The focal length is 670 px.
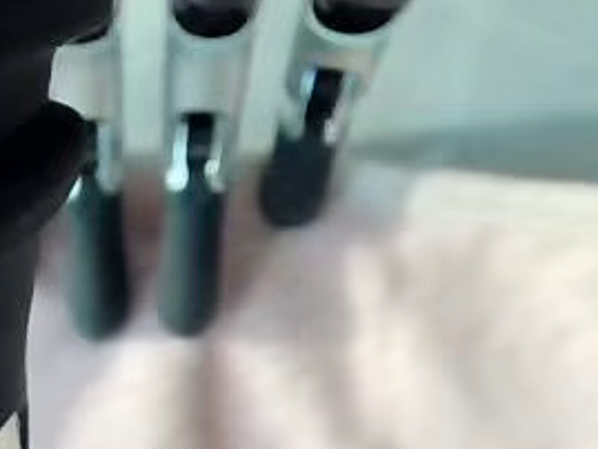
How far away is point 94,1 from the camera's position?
6.3 centimetres

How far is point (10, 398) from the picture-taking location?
6.9 cm

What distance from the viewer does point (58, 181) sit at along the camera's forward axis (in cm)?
6.3

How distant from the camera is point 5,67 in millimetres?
53

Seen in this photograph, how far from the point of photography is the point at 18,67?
0.180 ft

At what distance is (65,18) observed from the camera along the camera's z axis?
59mm

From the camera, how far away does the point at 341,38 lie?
13.5 centimetres

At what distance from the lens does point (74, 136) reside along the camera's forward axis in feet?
0.215

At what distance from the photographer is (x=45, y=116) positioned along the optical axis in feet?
0.203
